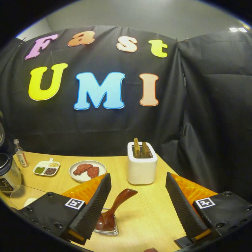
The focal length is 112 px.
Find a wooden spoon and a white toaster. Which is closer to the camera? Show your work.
Wooden spoon: at (120, 201), depth ≈ 19.8 cm
White toaster: at (141, 168), depth ≈ 41.4 cm
Depths: 19.8 < 41.4
Closer to the camera: wooden spoon
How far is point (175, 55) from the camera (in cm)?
82.4
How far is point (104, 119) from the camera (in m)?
0.77
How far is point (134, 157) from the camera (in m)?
0.43
